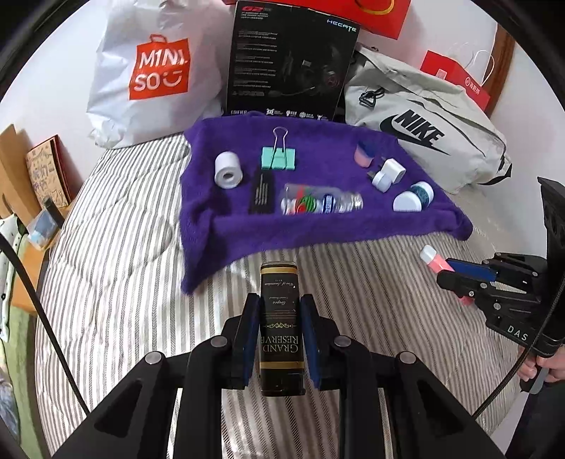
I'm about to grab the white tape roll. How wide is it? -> 29 mm.
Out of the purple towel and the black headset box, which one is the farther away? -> The black headset box.
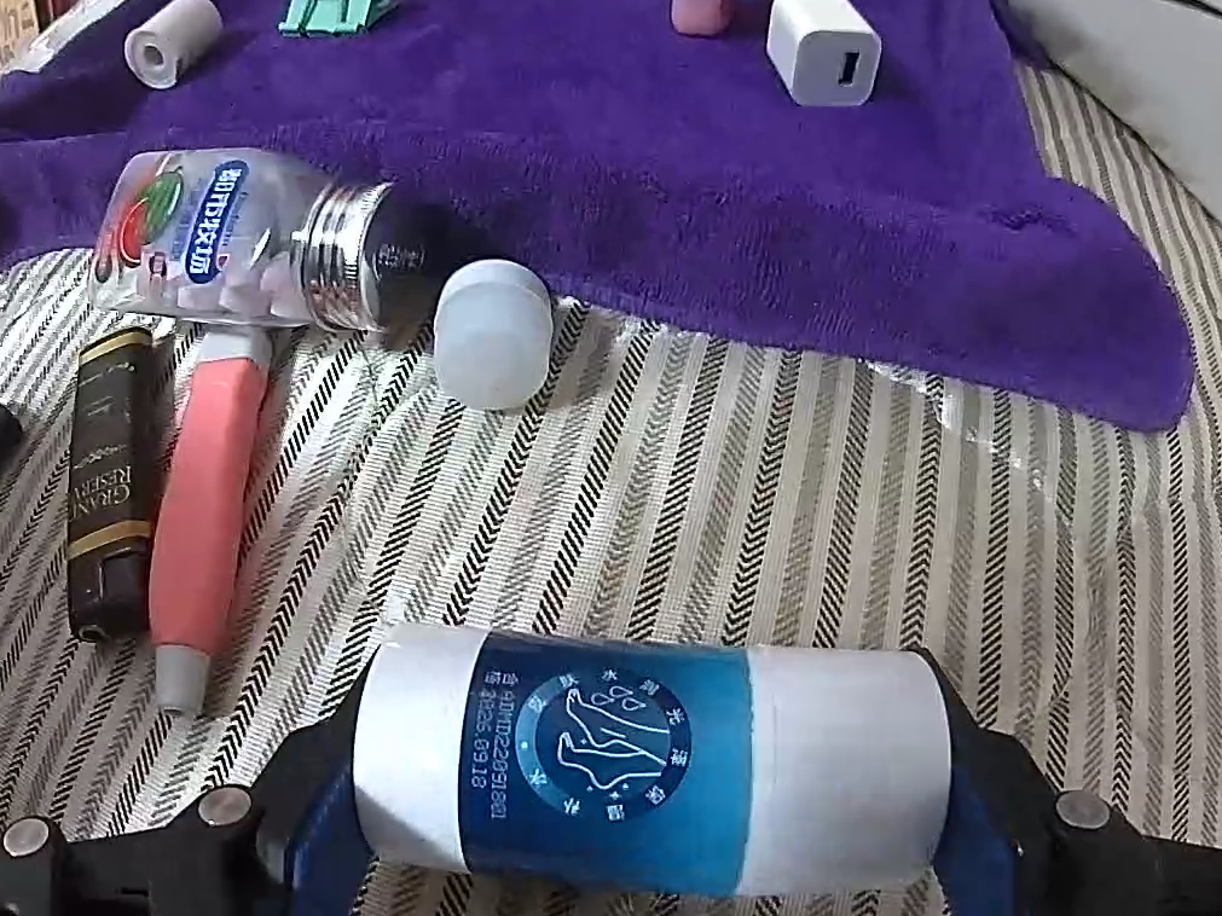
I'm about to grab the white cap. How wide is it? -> 22 mm.
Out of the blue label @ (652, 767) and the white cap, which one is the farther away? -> The white cap.
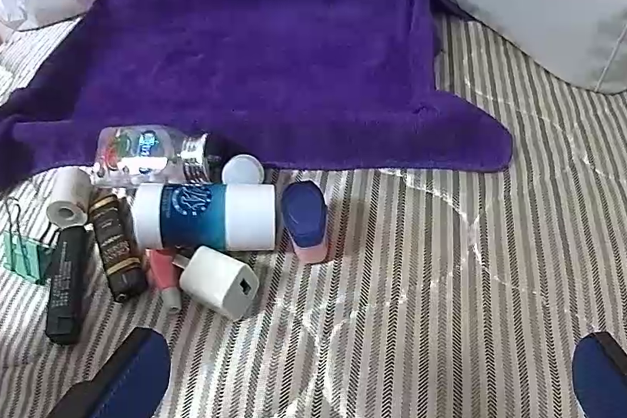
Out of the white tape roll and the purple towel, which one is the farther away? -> The purple towel.
